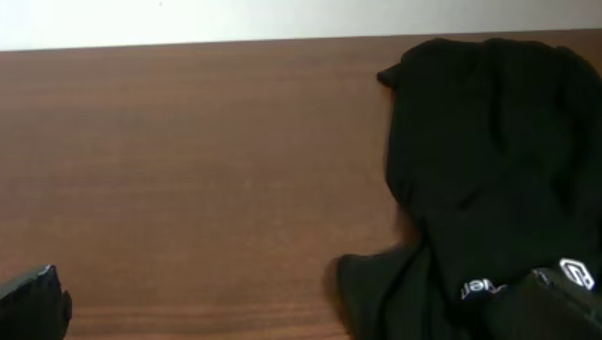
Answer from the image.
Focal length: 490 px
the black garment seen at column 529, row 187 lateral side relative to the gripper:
right
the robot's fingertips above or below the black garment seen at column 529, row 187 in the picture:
below
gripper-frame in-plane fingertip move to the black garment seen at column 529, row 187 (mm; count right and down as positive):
(173, 125)
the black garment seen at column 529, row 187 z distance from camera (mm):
354
